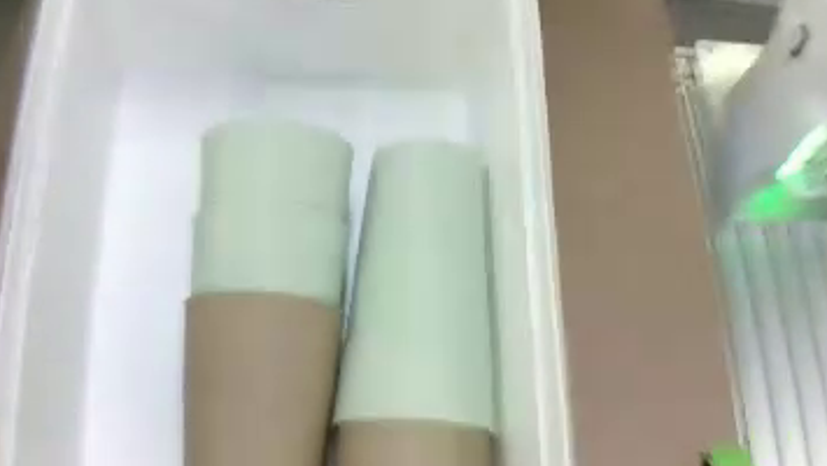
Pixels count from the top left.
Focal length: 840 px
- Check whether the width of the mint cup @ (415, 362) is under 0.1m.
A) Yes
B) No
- A)
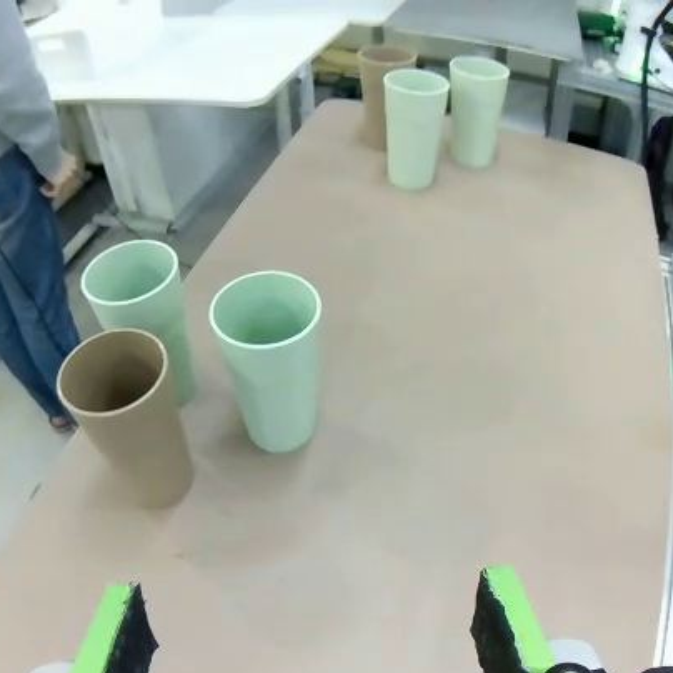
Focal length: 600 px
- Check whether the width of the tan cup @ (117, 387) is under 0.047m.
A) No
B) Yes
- A)
